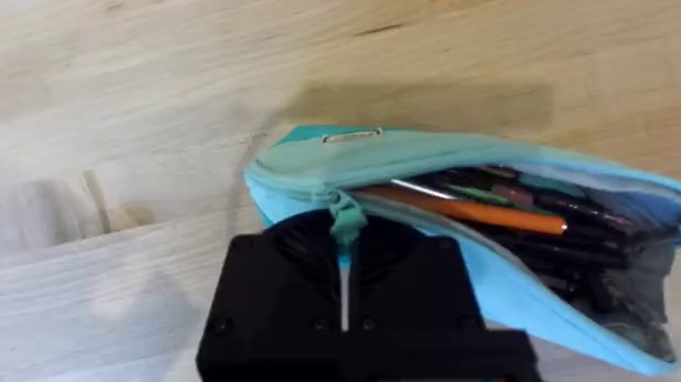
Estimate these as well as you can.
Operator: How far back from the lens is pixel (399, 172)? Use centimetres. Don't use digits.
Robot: Nineteen centimetres.
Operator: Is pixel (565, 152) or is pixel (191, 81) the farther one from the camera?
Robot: Pixel (191, 81).
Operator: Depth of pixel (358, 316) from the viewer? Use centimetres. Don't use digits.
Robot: Twelve centimetres.
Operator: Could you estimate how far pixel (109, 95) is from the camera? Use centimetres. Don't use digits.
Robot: Twenty-seven centimetres.
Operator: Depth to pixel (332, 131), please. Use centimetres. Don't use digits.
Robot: Twenty-five centimetres.
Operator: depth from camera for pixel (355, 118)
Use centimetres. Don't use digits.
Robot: Twenty-six centimetres.
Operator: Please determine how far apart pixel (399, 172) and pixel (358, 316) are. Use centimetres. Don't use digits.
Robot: Nine centimetres.
